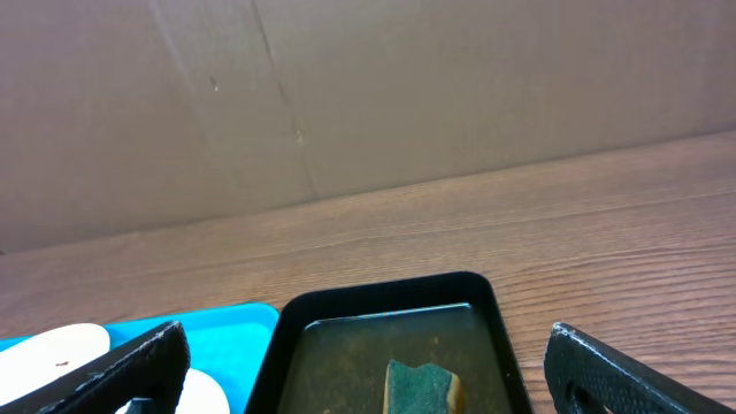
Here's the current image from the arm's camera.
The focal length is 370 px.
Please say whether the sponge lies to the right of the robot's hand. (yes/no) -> Yes
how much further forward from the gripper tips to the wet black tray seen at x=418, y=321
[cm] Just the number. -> 19.6
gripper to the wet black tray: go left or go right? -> right
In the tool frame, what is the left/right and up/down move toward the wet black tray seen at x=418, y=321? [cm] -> 4.8 to the right, 16.8 down
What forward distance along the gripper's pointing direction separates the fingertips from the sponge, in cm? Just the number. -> 10.4
